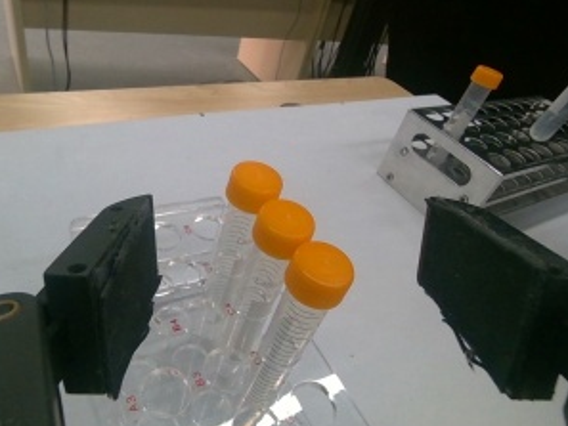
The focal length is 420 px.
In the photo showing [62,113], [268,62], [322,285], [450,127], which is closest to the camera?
[322,285]

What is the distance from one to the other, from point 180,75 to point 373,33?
0.992m

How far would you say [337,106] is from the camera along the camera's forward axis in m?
0.533

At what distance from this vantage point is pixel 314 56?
6.204 ft

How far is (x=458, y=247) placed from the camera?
0.095 metres

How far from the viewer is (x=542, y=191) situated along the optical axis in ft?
1.409

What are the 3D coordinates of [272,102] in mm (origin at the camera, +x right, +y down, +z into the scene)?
(-16, -143, 537)

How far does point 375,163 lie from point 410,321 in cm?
20.0

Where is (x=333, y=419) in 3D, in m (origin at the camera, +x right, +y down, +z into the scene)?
(0.018, 0.075, 0.152)

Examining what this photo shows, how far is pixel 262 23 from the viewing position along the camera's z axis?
1.652 m

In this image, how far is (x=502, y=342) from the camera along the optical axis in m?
0.082

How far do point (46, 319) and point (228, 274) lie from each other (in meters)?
0.117

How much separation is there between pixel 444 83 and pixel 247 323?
1348 mm

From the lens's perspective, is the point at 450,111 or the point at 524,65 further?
the point at 524,65

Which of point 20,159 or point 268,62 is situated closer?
point 20,159

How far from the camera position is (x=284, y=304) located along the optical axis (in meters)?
0.143

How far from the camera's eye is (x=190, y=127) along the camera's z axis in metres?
0.403

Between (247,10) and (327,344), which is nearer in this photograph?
(327,344)

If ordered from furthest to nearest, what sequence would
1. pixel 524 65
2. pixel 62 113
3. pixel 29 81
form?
1. pixel 29 81
2. pixel 524 65
3. pixel 62 113

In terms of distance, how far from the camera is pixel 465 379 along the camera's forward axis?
0.880 feet

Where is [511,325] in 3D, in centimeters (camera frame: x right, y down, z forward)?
(4.2, 2.1, 8.0)

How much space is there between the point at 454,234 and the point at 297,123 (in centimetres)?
38.8

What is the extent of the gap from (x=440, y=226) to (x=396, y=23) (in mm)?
1560
